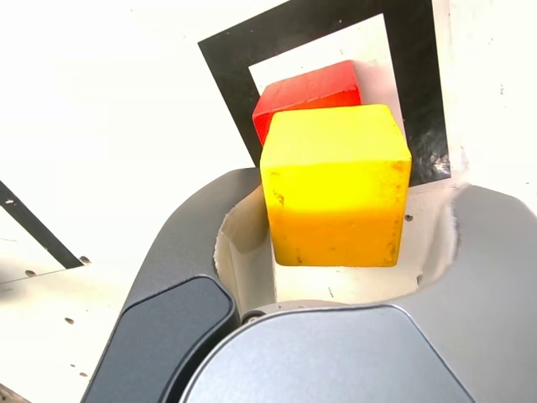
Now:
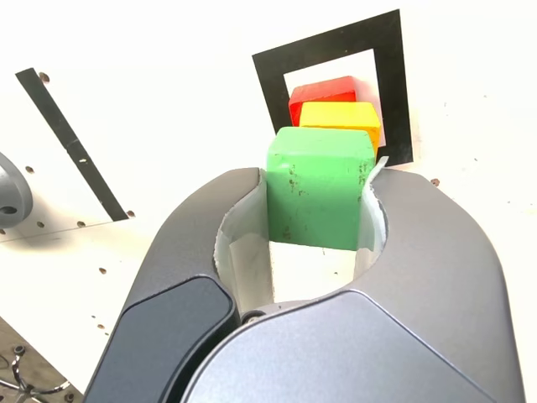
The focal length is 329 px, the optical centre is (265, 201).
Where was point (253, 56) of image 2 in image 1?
[200, 44]
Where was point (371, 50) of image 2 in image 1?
[379, 16]
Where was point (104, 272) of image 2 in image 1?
[71, 322]
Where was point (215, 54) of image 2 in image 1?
[144, 46]
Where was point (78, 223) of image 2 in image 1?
[27, 272]
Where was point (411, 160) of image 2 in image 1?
[448, 176]
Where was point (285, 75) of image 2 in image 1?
[251, 69]
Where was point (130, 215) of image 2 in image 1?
[84, 261]
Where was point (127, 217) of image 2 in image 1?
[82, 263]
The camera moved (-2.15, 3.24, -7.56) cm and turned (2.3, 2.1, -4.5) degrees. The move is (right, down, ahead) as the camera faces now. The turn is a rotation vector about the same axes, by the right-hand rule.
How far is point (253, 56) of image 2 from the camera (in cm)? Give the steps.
In image 1: (200, 44)
Lens distortion: small
Corrected for the turn = (200, 44) rotated by (-2.3, -2.1, 4.5) degrees = (201, 54)
Disparity in x = 201 - 253 = -52 px
Pixels from centre = 201 - 265 = -64 px
Depth = (focal length * move right - pixels from centre * move ahead) / disparity = (329 * (-2.15) - (-64) * (-7.56)) / (-52) = (-707.35 - 483.84) / (-52) = -1191.19 / (-52) = 22.9 cm
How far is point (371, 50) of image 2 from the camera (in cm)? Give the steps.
In image 1: (379, 16)
Lens distortion: small
Corrected for the turn = (379, 16) rotated by (-2.3, -2.1, 4.5) degrees = (377, 44)
Disparity in x = 377 - 371 = 6 px, too small to triangulate
Depth ~ 21.4 cm
